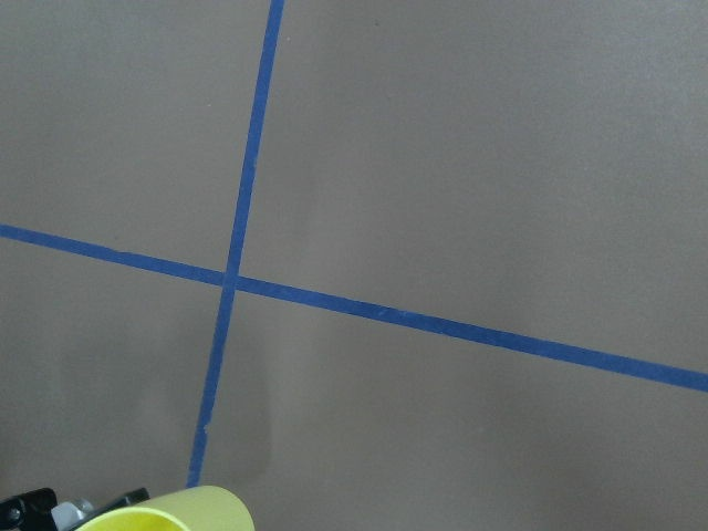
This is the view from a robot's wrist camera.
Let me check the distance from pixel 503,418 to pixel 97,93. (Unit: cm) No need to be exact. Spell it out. thirty-seven centimetres
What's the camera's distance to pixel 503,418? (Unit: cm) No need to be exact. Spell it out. thirty-one centimetres
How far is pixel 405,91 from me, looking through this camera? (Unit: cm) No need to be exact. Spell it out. thirty-three centimetres
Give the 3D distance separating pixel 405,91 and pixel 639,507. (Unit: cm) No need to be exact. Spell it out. twenty-eight centimetres
